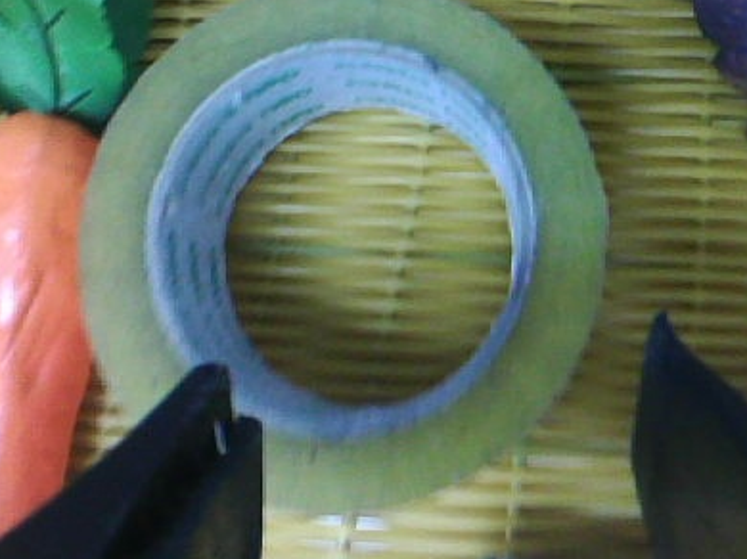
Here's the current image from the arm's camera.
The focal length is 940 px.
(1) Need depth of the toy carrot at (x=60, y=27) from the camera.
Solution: 0.224m
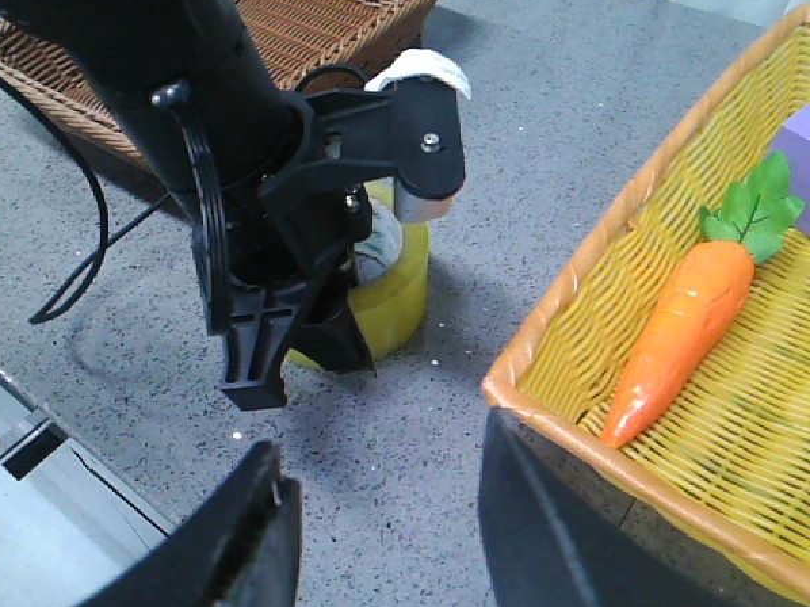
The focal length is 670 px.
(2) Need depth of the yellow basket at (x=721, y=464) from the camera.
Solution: 0.319m
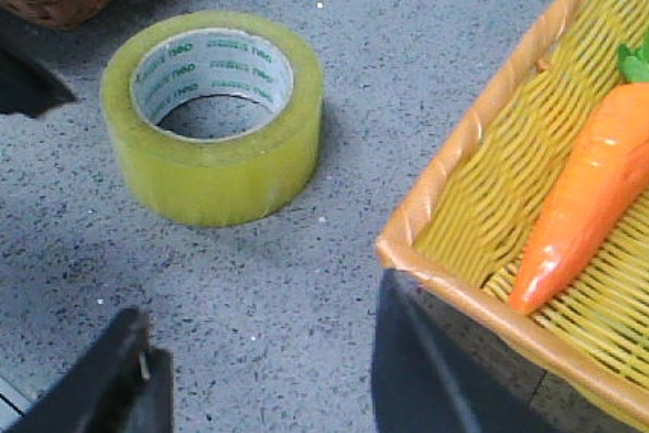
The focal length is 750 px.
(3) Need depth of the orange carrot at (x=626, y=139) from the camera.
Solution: 0.345m
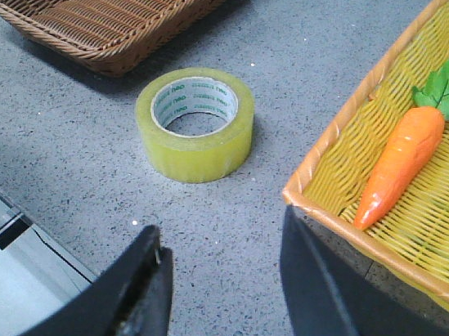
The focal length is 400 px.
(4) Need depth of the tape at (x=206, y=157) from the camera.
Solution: 0.348m
